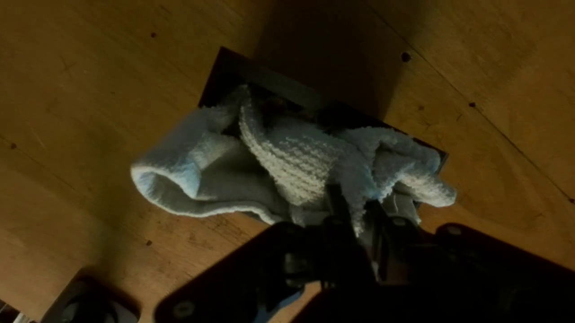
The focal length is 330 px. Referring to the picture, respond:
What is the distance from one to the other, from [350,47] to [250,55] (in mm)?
89

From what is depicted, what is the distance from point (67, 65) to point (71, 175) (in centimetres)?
10.2

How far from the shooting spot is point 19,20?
287 mm

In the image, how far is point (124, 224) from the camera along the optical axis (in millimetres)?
329

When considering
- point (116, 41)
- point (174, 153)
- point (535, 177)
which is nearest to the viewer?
point (174, 153)

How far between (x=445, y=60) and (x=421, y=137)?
72 mm

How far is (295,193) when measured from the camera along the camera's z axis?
18.0cm

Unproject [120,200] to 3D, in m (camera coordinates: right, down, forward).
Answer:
(-0.165, 0.036, 0.323)

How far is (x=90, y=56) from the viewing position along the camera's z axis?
29.4cm

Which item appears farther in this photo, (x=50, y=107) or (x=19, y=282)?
(x=19, y=282)

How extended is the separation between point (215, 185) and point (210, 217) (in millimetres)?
155

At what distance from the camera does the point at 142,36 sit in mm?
290

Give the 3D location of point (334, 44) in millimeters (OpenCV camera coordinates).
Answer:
(40, -106, 293)

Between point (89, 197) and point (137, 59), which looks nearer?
point (137, 59)

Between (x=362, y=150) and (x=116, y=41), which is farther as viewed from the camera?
(x=116, y=41)

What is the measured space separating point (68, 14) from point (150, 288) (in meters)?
0.271

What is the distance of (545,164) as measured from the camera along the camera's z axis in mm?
317

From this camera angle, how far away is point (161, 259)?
338mm

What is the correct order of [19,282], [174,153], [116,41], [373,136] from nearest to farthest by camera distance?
[174,153] → [373,136] → [116,41] → [19,282]

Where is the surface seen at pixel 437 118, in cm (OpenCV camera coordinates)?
(13.9, -4.2, 30.7)

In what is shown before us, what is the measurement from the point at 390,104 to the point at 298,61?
93 millimetres

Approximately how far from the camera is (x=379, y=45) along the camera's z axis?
29.3cm

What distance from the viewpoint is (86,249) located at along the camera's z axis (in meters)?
0.335
